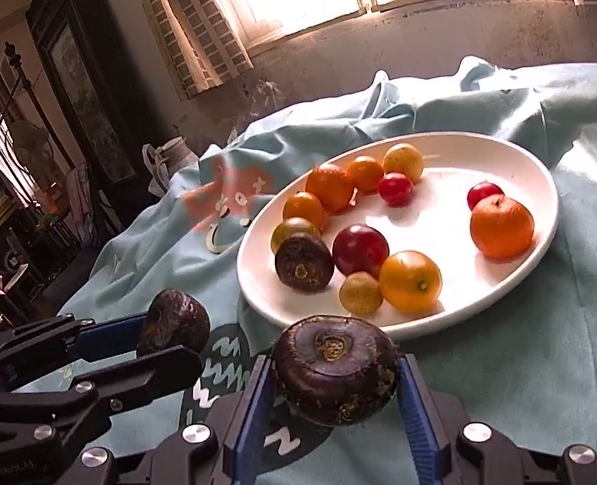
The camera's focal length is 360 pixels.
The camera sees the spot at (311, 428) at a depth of 186 millimetres.
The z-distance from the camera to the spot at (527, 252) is 193 millimetres.
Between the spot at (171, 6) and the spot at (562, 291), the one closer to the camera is the spot at (562, 291).
